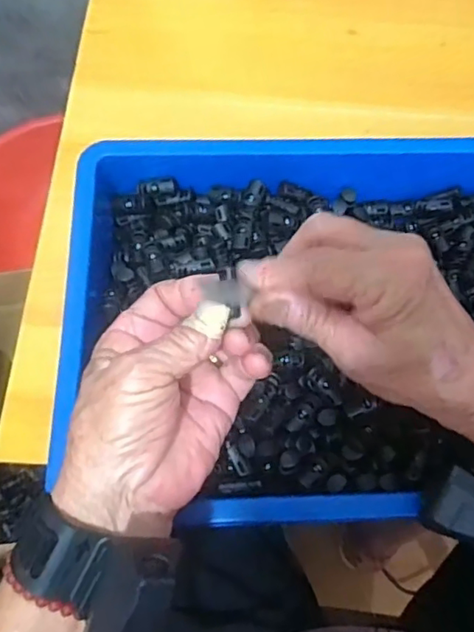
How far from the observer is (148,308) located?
1.072 ft

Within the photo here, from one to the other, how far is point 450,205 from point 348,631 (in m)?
0.329

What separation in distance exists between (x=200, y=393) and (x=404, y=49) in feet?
1.291

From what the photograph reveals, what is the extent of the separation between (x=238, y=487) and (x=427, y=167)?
308 millimetres

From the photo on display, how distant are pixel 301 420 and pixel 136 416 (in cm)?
10.9

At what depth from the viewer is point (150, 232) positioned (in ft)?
1.390

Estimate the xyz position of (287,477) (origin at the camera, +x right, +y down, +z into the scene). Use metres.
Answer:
(0.031, 0.092, 0.331)

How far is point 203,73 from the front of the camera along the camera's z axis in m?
0.540

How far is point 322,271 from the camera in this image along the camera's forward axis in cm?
27.5

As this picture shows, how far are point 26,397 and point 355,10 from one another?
0.437 m

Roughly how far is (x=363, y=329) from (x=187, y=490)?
119 millimetres

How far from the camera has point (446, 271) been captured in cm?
41.1

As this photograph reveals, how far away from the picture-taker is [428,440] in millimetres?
330

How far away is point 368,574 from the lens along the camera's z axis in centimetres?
79.0

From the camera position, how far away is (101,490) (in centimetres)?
27.5

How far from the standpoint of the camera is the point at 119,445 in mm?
272

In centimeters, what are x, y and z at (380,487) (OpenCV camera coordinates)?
(8.5, 9.9, 33.0)

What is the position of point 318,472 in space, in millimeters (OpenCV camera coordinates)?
(49, 90, 331)
